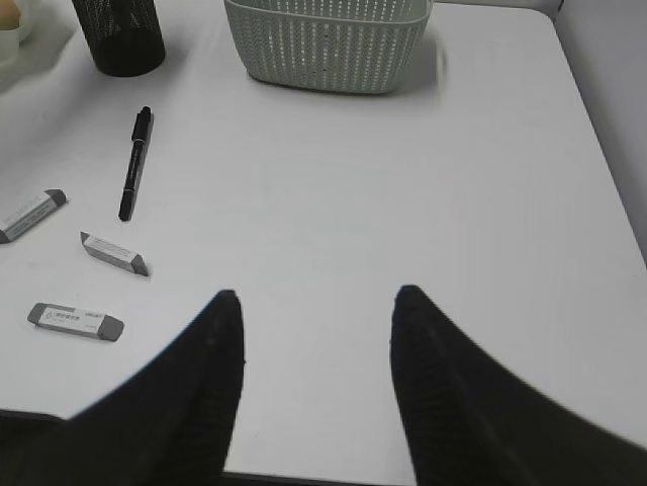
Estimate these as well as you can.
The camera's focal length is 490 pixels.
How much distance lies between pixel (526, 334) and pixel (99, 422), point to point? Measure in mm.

Straight line: 348 millimeters.

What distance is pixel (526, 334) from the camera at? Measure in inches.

Estimated at 14.3 inches.

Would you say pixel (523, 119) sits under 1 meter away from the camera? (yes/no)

yes

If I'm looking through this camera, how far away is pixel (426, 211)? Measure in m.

Estimated at 0.429 meters.

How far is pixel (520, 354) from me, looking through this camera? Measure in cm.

It's 35.4 centimeters away.

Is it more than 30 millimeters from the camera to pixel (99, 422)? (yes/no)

yes

